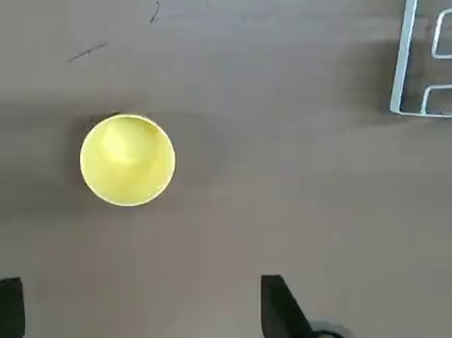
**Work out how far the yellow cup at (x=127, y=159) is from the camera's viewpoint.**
38.2cm

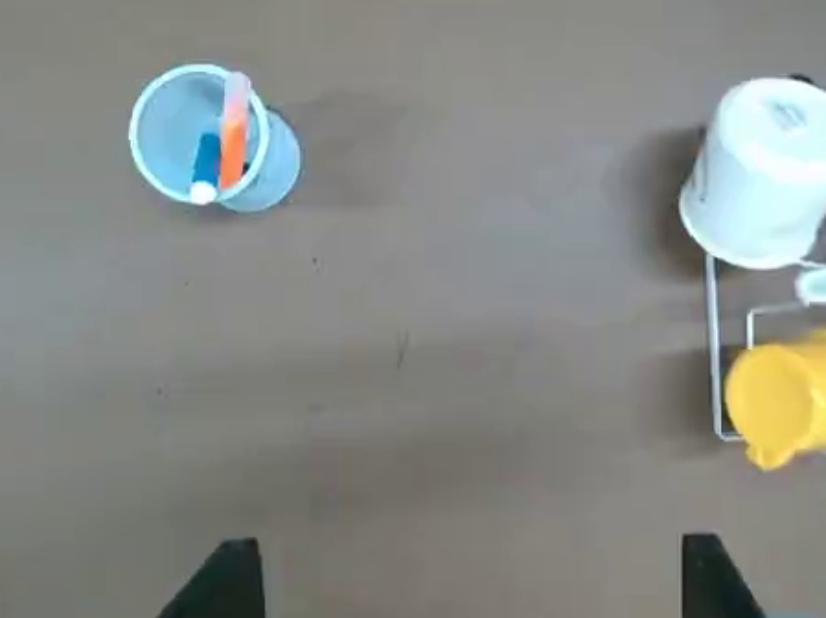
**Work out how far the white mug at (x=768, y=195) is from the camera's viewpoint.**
41.8cm

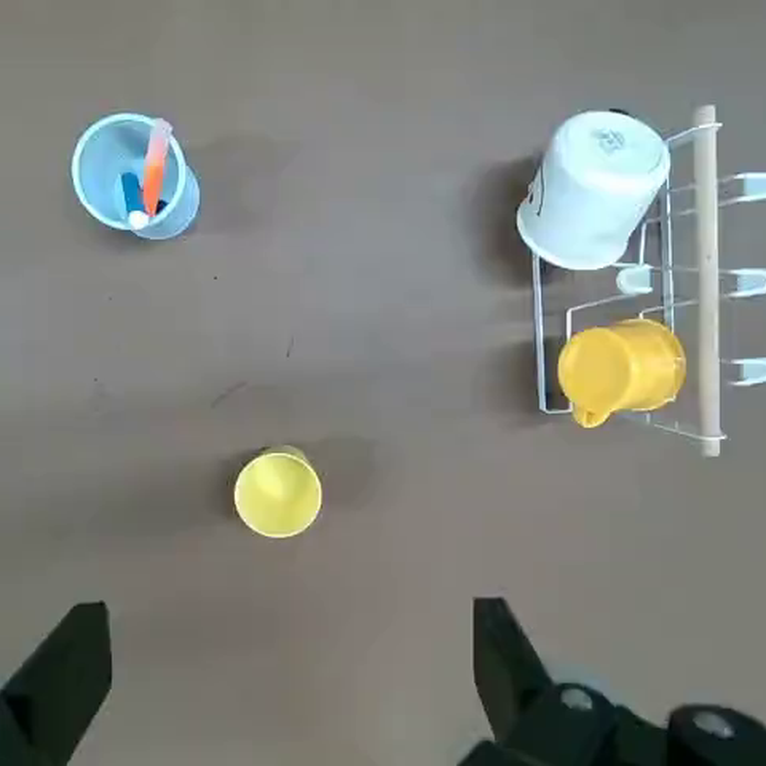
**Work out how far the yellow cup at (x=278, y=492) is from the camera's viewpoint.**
59.6cm

